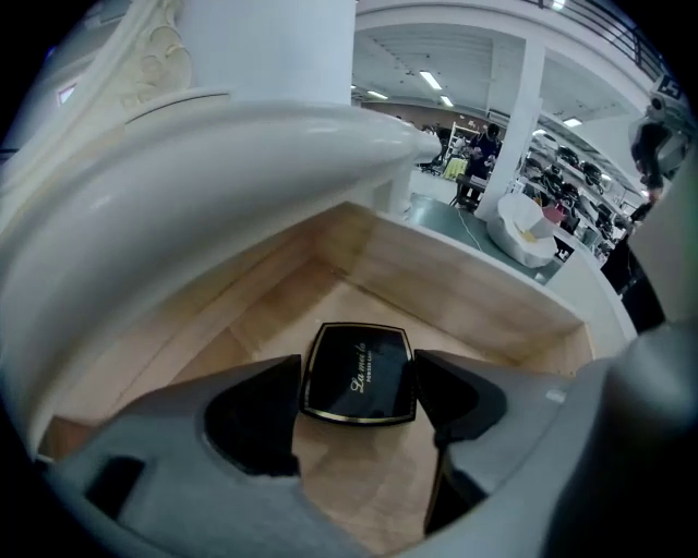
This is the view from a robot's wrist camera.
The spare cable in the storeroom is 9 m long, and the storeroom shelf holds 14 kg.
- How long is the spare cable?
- 9 m
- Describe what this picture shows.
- A gripper reaches into an open drawer of a white piece of furniture around a black case with gold trim, with a large, brightly lit room in the background.
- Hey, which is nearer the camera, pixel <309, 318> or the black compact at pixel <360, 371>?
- Closer: the black compact at pixel <360, 371>
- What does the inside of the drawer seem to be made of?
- Light-coloured wood
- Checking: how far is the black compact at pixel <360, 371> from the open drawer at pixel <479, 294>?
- Straight line: 0.100 meters.
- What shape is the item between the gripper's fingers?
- It is roughly square, with rounded corners and slightly curved sides.
